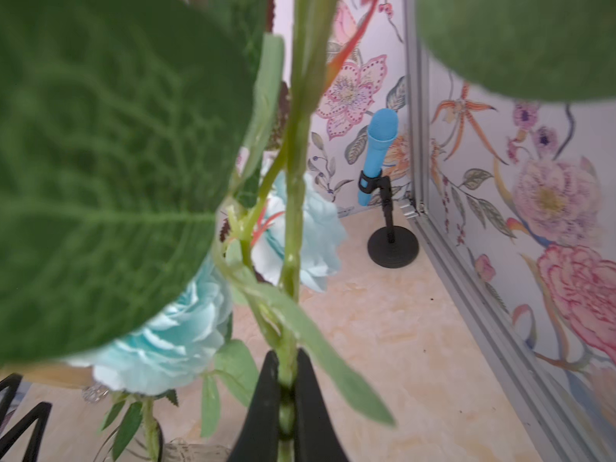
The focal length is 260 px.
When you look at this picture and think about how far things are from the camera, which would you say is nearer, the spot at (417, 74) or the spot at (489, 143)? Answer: spot at (489, 143)
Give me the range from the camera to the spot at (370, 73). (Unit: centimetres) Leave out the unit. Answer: 53.9
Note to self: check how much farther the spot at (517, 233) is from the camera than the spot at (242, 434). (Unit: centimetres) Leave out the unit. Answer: 37.1
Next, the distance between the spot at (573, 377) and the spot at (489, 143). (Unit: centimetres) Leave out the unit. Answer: 33.7
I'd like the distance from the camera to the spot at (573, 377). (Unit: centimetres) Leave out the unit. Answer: 41.3
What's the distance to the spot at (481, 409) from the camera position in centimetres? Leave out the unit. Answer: 41.0
